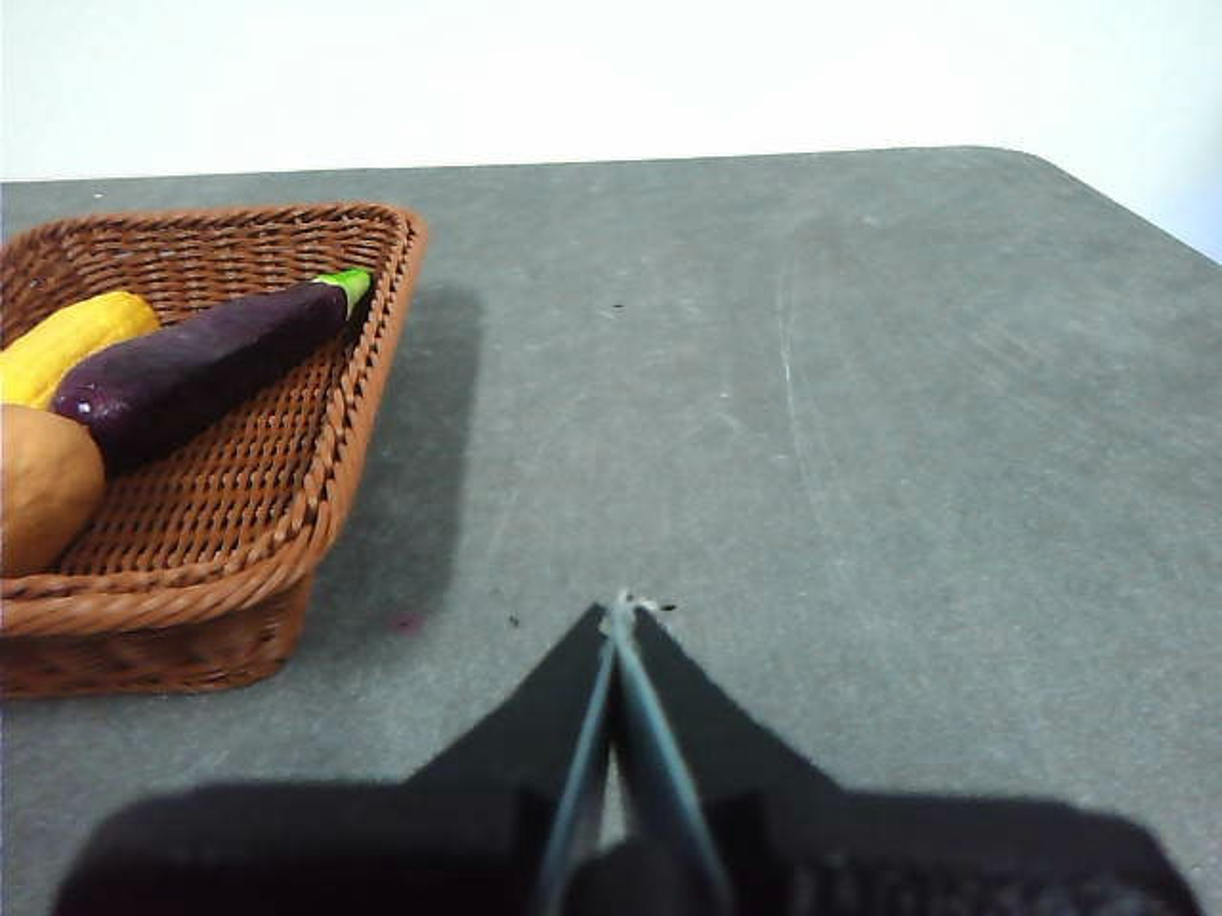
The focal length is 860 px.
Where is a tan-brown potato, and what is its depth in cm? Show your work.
Pixel: (39, 487)
Opposite edges: (53, 415), (53, 563)
Span in pixels = 563 - 415 = 148 px
Physical span ~ 4.7 cm
Depth = focal length * physical span / span in pixels = 860 * 4.7 / 148 = 27.3 cm
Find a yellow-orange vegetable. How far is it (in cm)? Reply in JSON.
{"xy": [67, 344], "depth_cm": 34.4}
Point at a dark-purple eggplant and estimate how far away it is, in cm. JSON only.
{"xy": [201, 373], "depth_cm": 33.7}
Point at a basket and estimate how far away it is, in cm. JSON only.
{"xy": [289, 518], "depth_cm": 23.4}
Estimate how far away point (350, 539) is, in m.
0.324
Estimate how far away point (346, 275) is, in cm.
42.7
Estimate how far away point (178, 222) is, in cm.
42.2
